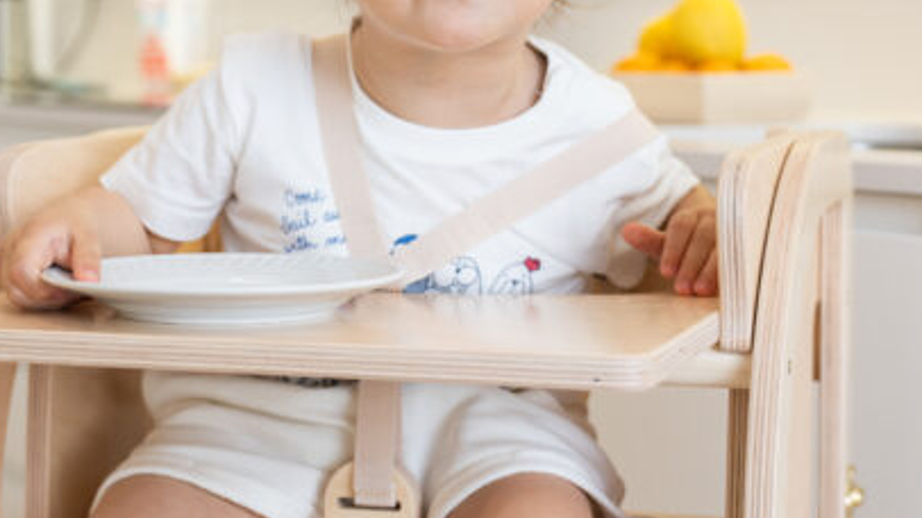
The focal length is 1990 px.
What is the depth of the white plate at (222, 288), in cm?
88.7
